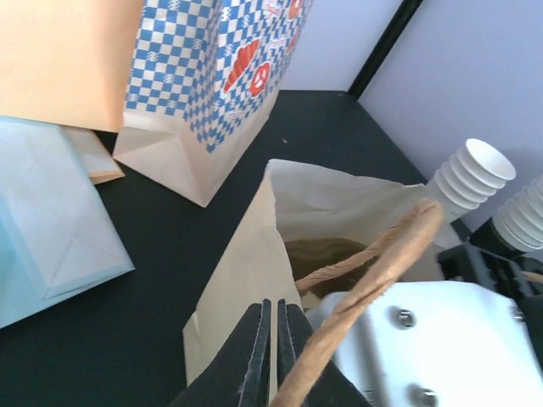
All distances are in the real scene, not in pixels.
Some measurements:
Any idea how far point (211, 107) is from point (487, 338)? Round it.
Answer: roughly 13 in
Please report the distance between the lens and point (104, 332). Round it.
Answer: roughly 13 in
Work out how much farther point (211, 107) lies from the camera than point (487, 338) does. Round it.
Answer: roughly 11 in
Which one is closer to the lens, point (142, 344) or point (459, 253), in this image?
Answer: point (459, 253)
Depth reading at point (120, 305)? Round it.
Answer: roughly 14 in
